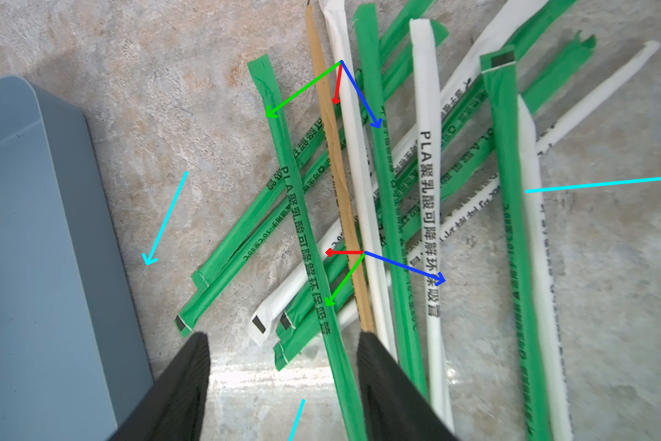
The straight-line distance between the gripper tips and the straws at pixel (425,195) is ten centimetres.
